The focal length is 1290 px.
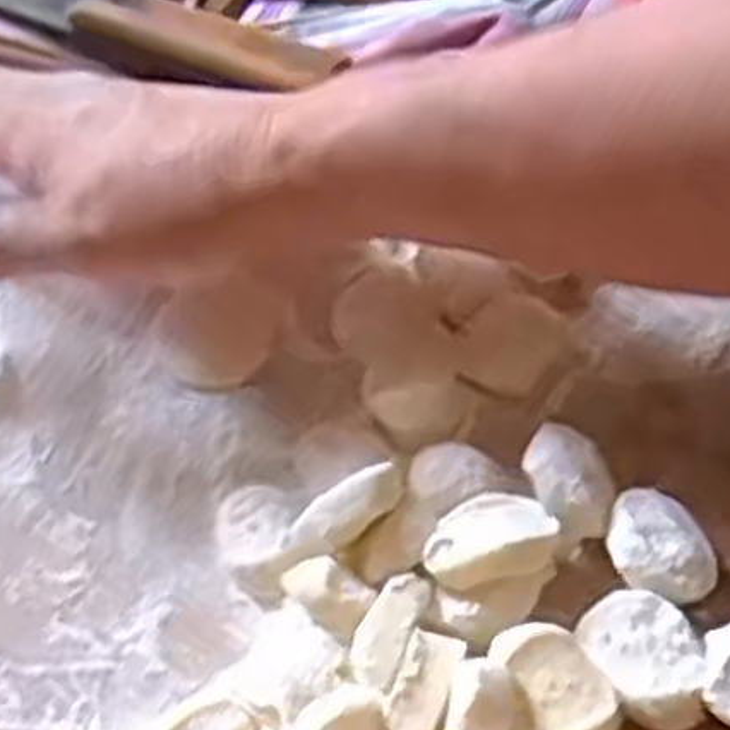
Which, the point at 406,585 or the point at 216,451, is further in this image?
the point at 216,451

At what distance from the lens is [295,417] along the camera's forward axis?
1.255 ft

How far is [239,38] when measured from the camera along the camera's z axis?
20.68 inches

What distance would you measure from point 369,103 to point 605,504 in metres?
0.117

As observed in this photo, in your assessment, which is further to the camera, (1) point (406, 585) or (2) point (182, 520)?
(2) point (182, 520)

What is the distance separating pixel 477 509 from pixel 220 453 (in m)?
0.090

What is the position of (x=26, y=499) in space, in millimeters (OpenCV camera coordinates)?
(-103, 41, 387)

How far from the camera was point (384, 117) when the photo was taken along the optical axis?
0.320 metres

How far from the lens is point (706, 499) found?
1.126 ft

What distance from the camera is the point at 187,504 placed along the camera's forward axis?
37.5 centimetres

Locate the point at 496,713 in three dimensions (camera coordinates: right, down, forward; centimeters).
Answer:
(3.0, 7.9, 28.7)

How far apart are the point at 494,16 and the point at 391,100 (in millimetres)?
253

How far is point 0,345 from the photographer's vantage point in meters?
0.427

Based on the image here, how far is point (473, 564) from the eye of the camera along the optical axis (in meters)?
0.318

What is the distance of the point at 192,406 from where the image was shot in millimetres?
394

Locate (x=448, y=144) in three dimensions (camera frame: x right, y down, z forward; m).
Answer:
(0.020, -0.052, 0.313)

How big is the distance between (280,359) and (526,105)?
4.92 inches

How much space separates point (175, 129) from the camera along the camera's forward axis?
0.359 m

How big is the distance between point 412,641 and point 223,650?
0.064 m
